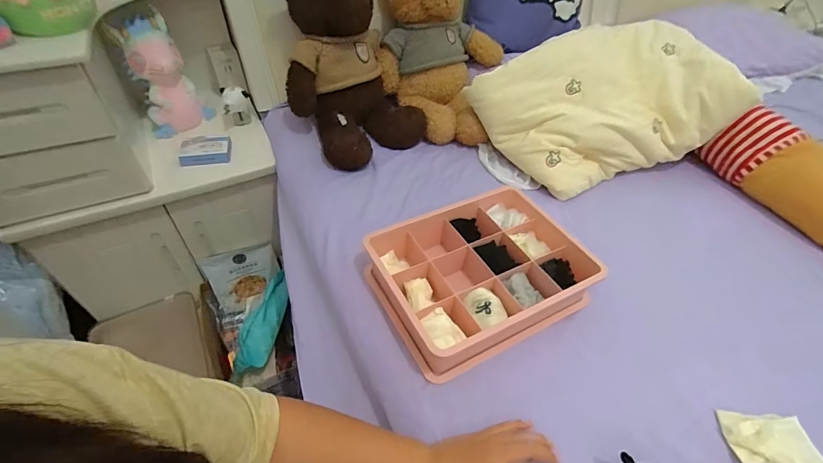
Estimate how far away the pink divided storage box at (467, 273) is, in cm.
60.2
